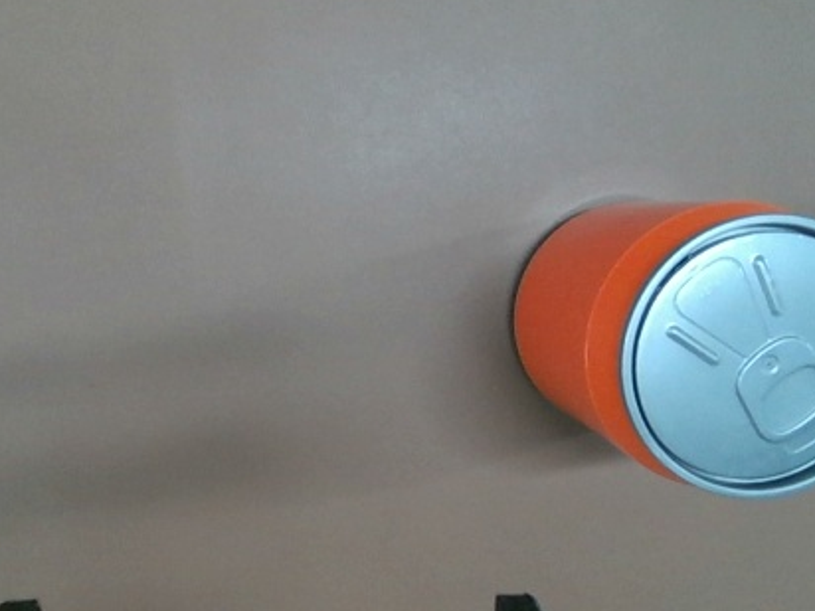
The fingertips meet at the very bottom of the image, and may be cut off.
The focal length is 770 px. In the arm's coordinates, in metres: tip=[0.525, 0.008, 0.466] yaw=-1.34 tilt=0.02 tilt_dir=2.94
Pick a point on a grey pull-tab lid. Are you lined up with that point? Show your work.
Grey pull-tab lid: pixel (766, 347)
Spot straight below the gripper: (308, 322)
Gap right in the picture ≈ 0.264 m
Gap up in the picture ≈ 0.009 m (measured parallel to the ground, though from here the point appears below the landing spot)
Picture right, in the arm's axes = (cos(yaw), sin(yaw)) = (cos(-1.34), sin(-1.34)) = (0.229, -0.973)
Picture up, in the arm's axes = (-sin(yaw), cos(yaw)) = (0.973, 0.229)
Move = gap right × picture right + gap up × picture up = 0.264 × (0.229, -0.973) + 0.009 × (0.973, 0.229) = (0.069, -0.255) m
New position = tip + move = (0.525, 0.008) + (0.069, -0.255) = (0.594, -0.247) m
Distance to move = √(0.069² + (-0.255)²) = 0.264 m
Lined up (within 0.02 m)? 0.264 ≥ 0.02, so no
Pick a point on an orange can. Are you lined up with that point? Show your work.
Orange can: pixel (726, 337)
Spot straight below the gripper: (308, 322)
Gap right in the picture ≈ 0.241 m
Gap up in the picture ≈ 0.014 m
Picture right, in the arm's axes = (cos(yaw), sin(yaw)) = (cos(-1.34), sin(-1.34)) = (0.229, -0.973)
Picture up, in the arm's axes = (-sin(yaw), cos(yaw)) = (0.973, 0.229)
Move = gap right × picture right + gap up × picture up = 0.241 × (0.229, -0.973) + 0.014 × (0.973, 0.229) = (0.069, -0.231) m
New position = tip + move = (0.525, 0.008) + (0.069, -0.231) = (0.594, -0.223) m
Distance to move = √(0.069² + (-0.231)²) = 0.241 m
Lined up (within 0.02 m)? 0.241 ≥ 0.02, so no
